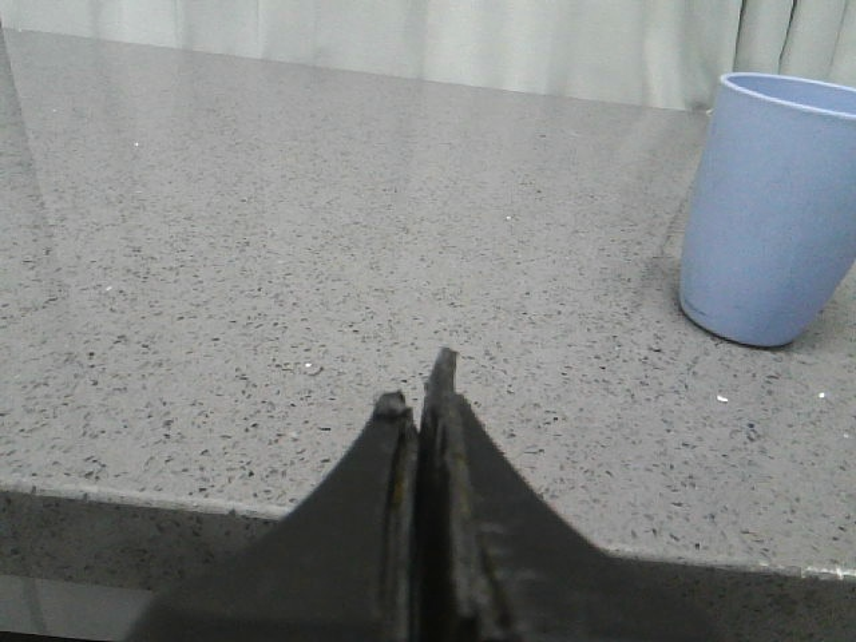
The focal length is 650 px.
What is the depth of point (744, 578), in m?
0.186
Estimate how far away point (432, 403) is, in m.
0.117
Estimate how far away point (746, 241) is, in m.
0.270
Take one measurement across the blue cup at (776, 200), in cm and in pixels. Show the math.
True size ≈ 12.2 cm
Endpoints: (755, 345), (795, 78)
Size in pixels = √((795 - 755)² + (345 - 78)²) = 270 px
